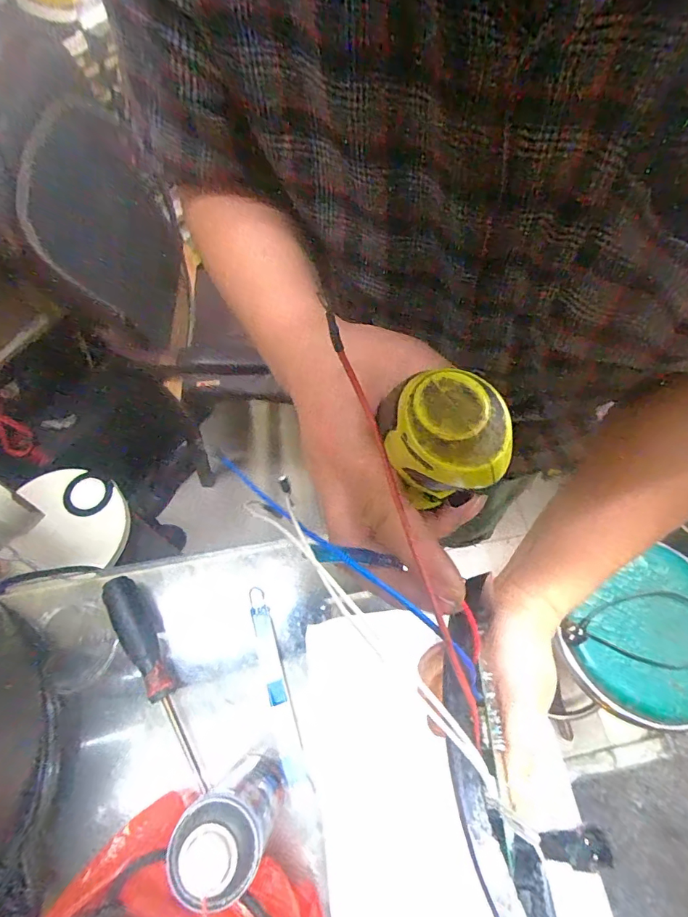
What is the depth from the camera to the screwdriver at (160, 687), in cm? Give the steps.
Edge pixels: (113, 577), (206, 789)
True size across the line of sight: about 19.9 cm
Size in the image = sqrt((206 - 113)^2 + (789 - 577)^2) = 232 px
Focal length: about 450 px
Distance from the camera = focal length * true size / size in the image = 450 * 19.9 / 232 = 38.6 cm
